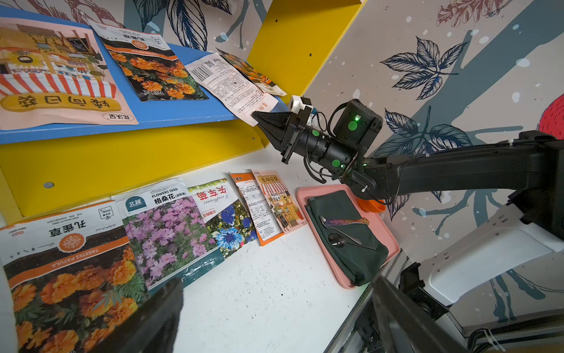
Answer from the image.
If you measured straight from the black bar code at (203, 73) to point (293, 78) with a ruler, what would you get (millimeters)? 228 millimeters
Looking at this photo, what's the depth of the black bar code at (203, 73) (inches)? 15.6 inches
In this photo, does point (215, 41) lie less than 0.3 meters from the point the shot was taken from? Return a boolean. false
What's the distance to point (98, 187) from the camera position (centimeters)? 30.4 centimeters
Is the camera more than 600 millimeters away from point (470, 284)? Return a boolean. false
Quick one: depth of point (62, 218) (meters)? 0.262 meters
